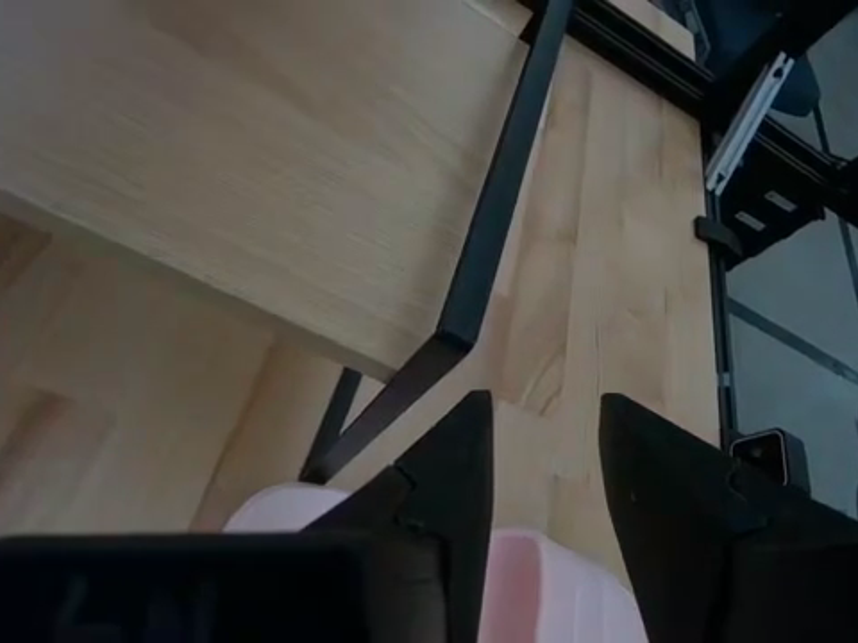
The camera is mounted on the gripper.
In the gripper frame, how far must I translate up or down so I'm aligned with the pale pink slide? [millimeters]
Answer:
Down: 151 mm.
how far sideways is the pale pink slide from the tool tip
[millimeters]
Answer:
Right: 17 mm.
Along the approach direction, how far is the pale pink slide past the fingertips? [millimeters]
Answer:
107 mm.
